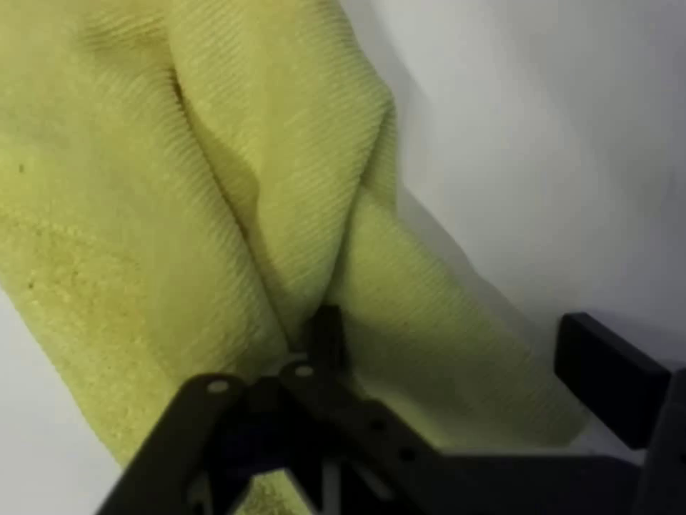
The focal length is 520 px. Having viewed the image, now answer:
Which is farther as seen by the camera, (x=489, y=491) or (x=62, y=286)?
(x=62, y=286)

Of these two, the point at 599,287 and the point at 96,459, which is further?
the point at 96,459

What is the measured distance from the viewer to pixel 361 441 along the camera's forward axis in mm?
89

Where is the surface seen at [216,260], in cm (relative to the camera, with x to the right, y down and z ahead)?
(-3.3, 0.1, 13.7)

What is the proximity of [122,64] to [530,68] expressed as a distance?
112mm

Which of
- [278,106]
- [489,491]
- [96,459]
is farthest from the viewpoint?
[96,459]

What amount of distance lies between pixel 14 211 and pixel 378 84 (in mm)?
111

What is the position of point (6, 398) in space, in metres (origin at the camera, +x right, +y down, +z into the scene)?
(-0.121, 0.051, 0.192)

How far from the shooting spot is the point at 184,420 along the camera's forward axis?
0.334 ft

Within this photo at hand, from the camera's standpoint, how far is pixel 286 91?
5.41 inches

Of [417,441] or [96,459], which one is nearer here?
[417,441]

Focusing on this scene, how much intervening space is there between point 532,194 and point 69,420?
0.578 ft

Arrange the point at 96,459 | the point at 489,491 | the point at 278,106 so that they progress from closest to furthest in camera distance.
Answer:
1. the point at 489,491
2. the point at 278,106
3. the point at 96,459

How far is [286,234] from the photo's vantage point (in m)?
0.141

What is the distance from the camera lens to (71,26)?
0.140m

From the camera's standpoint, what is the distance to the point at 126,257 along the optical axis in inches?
6.03

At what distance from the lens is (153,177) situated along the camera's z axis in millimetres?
140

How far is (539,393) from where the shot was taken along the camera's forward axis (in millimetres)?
150

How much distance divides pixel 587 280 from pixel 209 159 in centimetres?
11.6

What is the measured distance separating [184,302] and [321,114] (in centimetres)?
6.1

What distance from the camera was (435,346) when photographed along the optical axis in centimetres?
15.0

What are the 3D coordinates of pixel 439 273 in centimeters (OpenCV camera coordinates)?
(2.8, 0.5, 15.1)

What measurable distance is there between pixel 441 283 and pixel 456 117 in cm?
4.9
